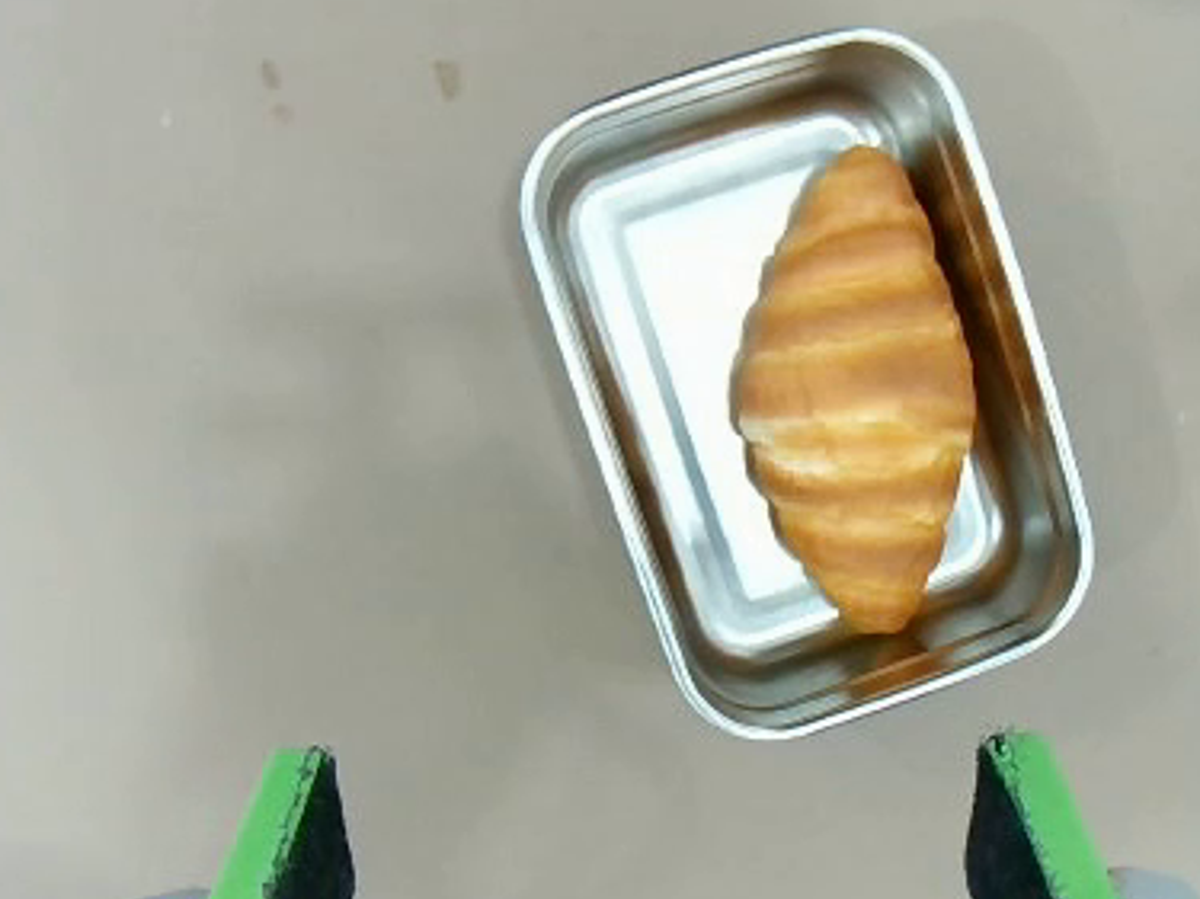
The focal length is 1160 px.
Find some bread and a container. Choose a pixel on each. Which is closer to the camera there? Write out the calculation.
Bread: pixel (852, 372), depth ~ 32.2 cm
Container: pixel (660, 193), depth ~ 35.6 cm
Depths: 32.2 < 35.6
Closer: bread
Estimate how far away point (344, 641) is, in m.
0.371
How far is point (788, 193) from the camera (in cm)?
35.7
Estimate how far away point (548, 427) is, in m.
0.365
